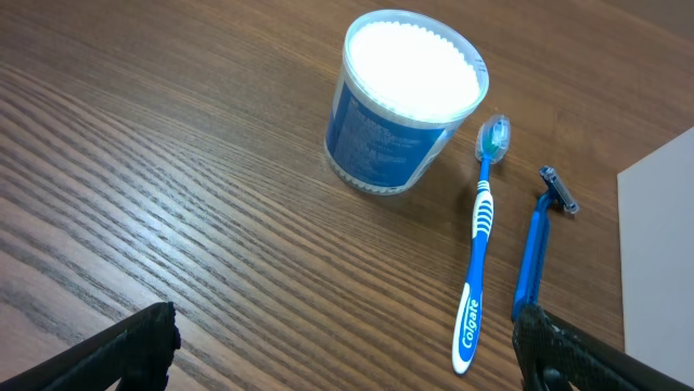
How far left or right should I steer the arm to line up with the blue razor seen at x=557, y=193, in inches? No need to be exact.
6 in right
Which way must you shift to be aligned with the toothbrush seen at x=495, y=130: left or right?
right
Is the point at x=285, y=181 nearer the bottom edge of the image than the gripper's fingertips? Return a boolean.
false
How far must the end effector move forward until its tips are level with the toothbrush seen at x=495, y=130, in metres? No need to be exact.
roughly 0.19 m
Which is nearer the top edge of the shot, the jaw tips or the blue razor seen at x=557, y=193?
the blue razor seen at x=557, y=193
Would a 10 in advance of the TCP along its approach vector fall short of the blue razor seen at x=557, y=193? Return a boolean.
false
